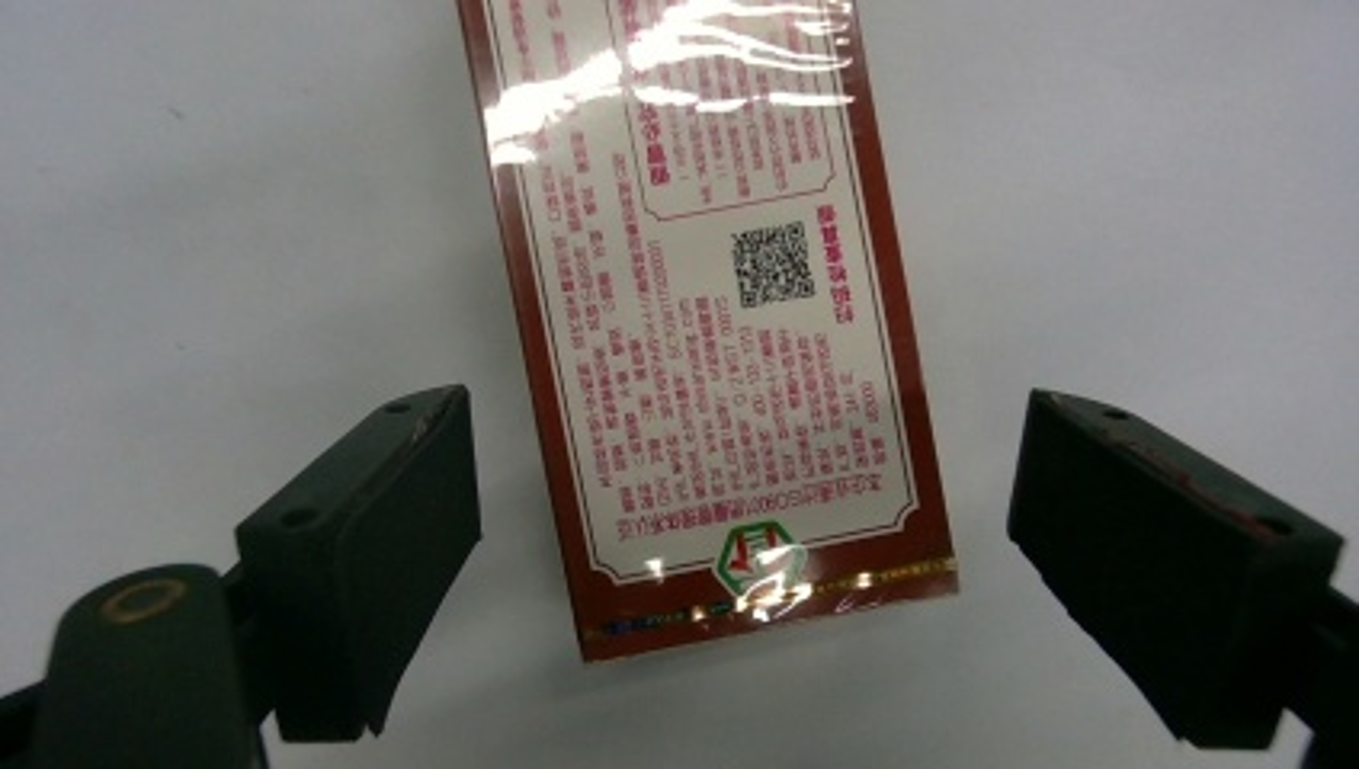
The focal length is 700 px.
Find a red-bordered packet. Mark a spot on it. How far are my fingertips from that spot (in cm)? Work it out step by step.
Where the fingertips would meet: at (739, 431), depth ≈ 11.4 cm
Red-bordered packet: at (706, 302), depth ≈ 10.6 cm
Forward = object depth - fingertip depth = 10.6 - 11.4 = -0.8 cm
Right of the fingertips ≈ -0.6 cm
Down from the fingertips ≈ -2.0 cm
Distance = sqrt(forward^2 + right^2 + down^2) = sqrt((-0.8)^2 + (-0.6)^2 + (-2.0)^2) = 2.2 cm
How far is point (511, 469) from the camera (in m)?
0.13
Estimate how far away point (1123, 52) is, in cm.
12.8
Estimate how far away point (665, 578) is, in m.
0.11
